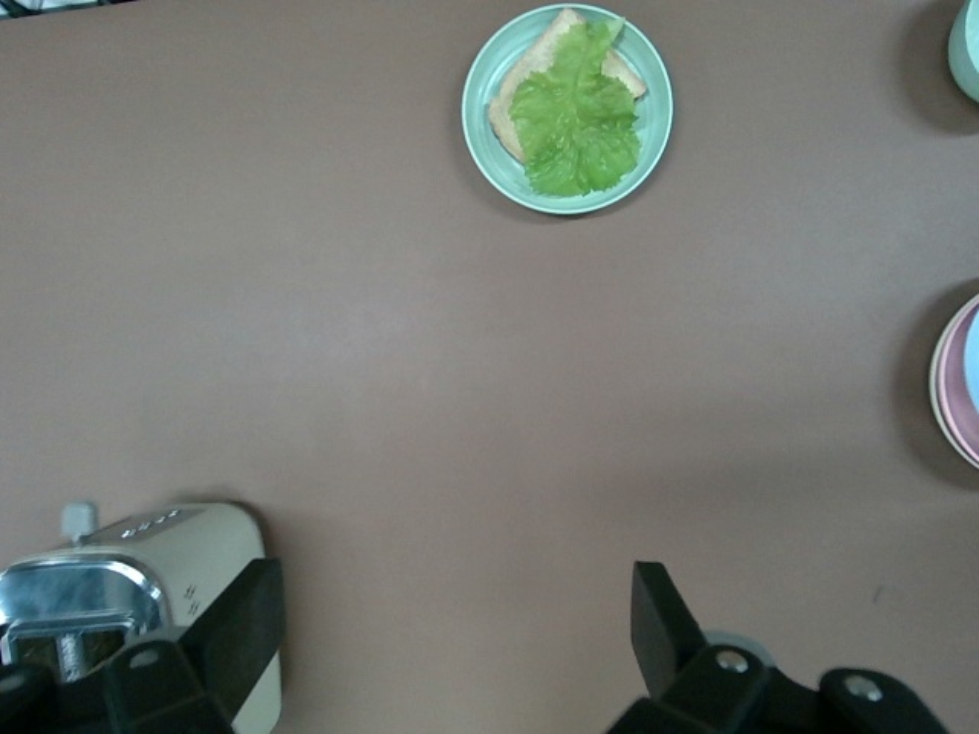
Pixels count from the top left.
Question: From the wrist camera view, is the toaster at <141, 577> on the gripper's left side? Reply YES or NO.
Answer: YES

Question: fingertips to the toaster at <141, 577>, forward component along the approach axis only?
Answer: Roughly 10.5 inches

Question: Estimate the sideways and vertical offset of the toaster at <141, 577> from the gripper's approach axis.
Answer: Left 10.0 inches, down 4.5 inches

